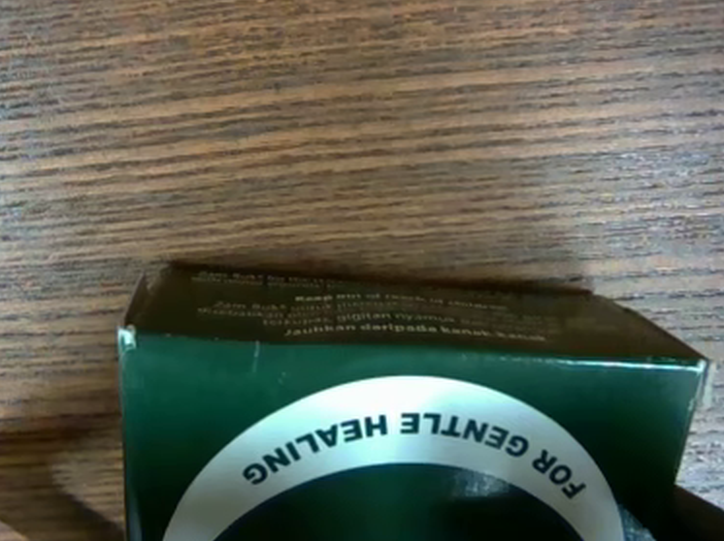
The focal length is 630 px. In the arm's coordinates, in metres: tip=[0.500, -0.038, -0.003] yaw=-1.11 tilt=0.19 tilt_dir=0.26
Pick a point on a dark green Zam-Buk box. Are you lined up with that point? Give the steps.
Dark green Zam-Buk box: at (398, 390)
Going straight down, the gripper lands at: (293, 484)
Gap right in the image ≈ 0.011 m
Gap up in the image ≈ 0.025 m
Image right, in the arm's axes = (cos(yaw), sin(yaw)) = (cos(-1.11), sin(-1.11)) = (0.445, -0.896)
Image up, in the arm's axes = (-sin(yaw), cos(yaw)) = (0.896, 0.445)
Move = gap right × image right + gap up × image up = 0.011 × (0.445, -0.896) + 0.025 × (0.896, 0.445) = (0.027, 0.001) m
New position = tip + move = (0.500, -0.038) + (0.027, 0.001) = (0.527, -0.037) m
Distance to move = √(0.027² + 0.001²) = 0.027 m
Lined up (within 0.02 m)? 0.027 ≥ 0.02, so no
